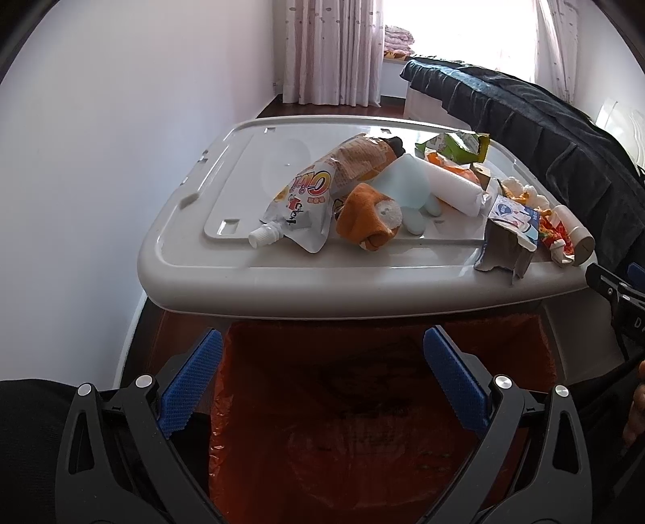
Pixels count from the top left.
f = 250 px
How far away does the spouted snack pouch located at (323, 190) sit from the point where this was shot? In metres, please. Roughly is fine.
0.22
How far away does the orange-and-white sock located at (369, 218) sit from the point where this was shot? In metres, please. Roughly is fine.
0.20
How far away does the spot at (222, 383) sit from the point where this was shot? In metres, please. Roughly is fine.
0.18
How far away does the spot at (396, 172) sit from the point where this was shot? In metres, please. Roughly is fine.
0.23
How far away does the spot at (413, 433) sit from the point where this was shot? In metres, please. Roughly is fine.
0.36
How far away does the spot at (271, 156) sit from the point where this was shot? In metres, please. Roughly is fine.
0.36
